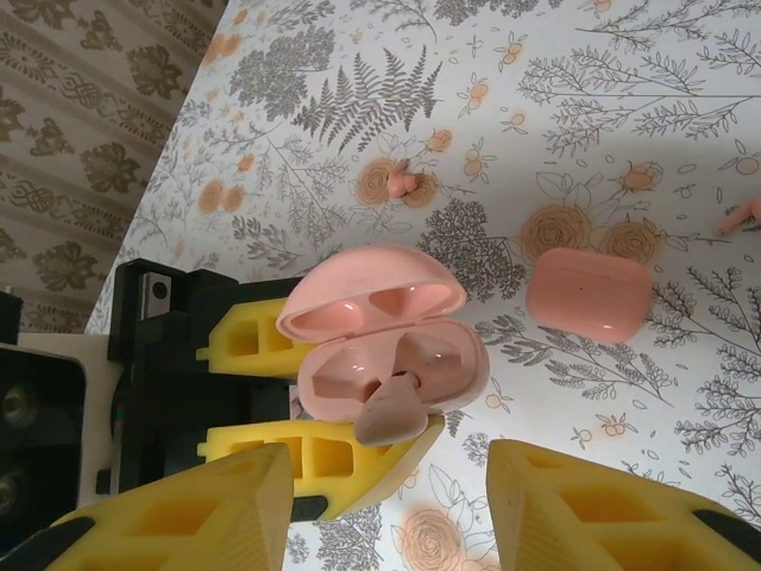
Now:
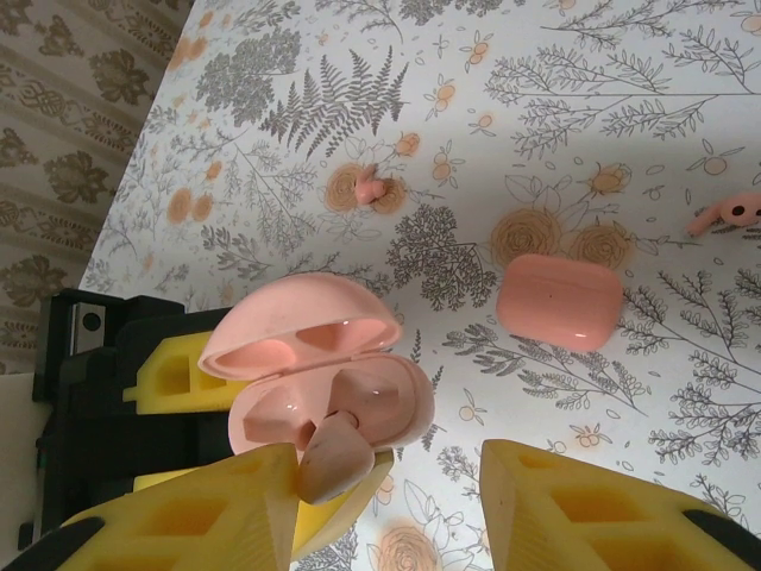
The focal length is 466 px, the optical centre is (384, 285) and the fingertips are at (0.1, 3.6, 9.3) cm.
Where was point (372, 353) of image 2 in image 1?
[435, 319]
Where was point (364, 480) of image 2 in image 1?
[419, 438]
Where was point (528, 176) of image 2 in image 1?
[559, 173]
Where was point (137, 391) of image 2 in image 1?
[209, 352]
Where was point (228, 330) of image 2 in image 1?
[307, 291]
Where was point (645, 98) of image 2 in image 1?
[678, 99]
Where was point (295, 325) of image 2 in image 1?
[371, 287]
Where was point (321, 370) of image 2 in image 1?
[386, 334]
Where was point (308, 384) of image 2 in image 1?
[374, 347]
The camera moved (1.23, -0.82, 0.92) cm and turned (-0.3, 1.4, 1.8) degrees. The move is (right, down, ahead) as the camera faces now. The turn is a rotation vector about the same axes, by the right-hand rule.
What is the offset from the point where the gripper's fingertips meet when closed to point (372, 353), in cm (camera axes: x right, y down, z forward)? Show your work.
Match in image 1: (435, 319)
Lens distortion: small
With the camera's turn undone = (435, 319) rotated by (0.3, -1.4, -1.8) degrees = (424, 315)
Shift in x = 424 - 372 = 52 px
Pixels from centre = 424 - 384 = 40 px
Depth = (focal length * move right - pixels from centre * move ahead) / shift = (466 * 1.23 - 40 * 0.92) / 52 = (573.18 - 36.8) / 52 = 536.38 / 52 = 10.3 cm
Right of the camera = (x - centre x) * depth / focal length = (372 - 384) * 10.3 / 466 = -0.3 cm
Down from the camera = (y - centre y) * depth / focal length = (353 - 285) * 10.3 / 466 = 1.5 cm
Offset = (right, down, depth) - fingertips = (-0.3, 1.5, 10.3) - (0.1, 3.6, 9.3) = (-0.4, -2.1, 1.0) cm
Is that point where the fingertips would close? no
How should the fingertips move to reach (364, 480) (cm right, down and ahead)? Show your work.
Match in image 1: (419, 438)
Lens distortion: small
With the camera's turn undone = (419, 438) rotated by (0.3, -1.4, -1.8) degrees = (412, 434)
Shift in x = 412 - 364 = 48 px
Pixels from centre = 412 - 384 = 28 px
Depth = (focal length * move right - pixels from centre * move ahead) / shift = (466 * 1.23 - 28 * 0.92) / 48 = (573.18 - 25.76) / 48 = 547.42 / 48 = 11.4 cm
Right of the camera = (x - centre x) * depth / focal length = (364 - 384) * 11.4 / 466 = -0.5 cm
Down from the camera = (y - centre y) * depth / focal length = (480 - 285) * 11.4 / 466 = 4.8 cm
Offset = (right, down, depth) - fingertips = (-0.5, 4.8, 11.4) - (0.1, 3.6, 9.3) = (-0.6, 1.2, 2.1) cm
Is that point where the fingertips would close? no
